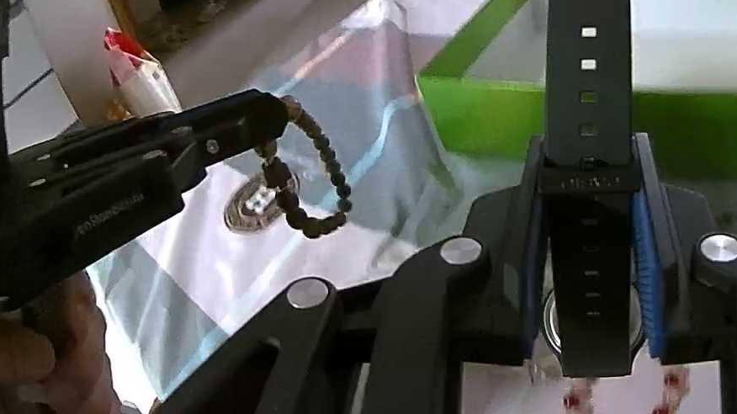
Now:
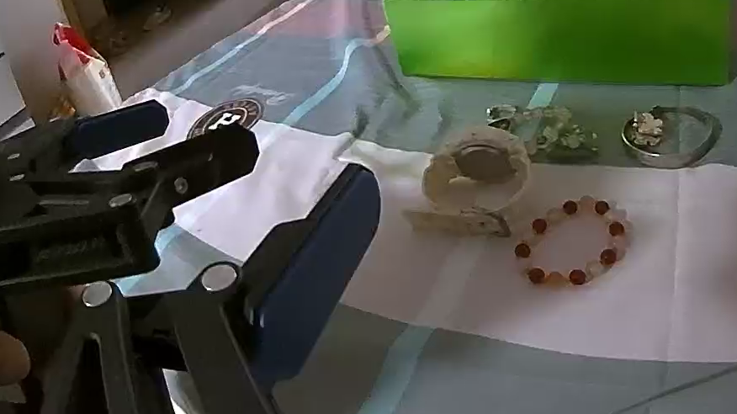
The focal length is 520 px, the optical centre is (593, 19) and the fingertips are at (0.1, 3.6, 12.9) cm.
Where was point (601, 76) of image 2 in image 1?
[661, 165]
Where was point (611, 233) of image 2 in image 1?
[666, 386]
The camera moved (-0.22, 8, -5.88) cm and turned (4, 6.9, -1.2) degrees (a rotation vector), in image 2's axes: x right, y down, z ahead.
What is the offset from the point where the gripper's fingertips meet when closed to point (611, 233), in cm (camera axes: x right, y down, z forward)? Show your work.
Match in image 1: (666, 386)
Lens distortion: too large to triangulate
Depth by eye ≈ 25.5 cm
Right of the camera ≈ 1.0 cm
Down from the camera ≈ 11.2 cm
Offset = (right, down, depth) − fingertips = (1.0, 11.2, 25.5) − (0.1, 3.6, 12.9) = (0.9, 7.6, 12.6) cm
Between the fingers? no
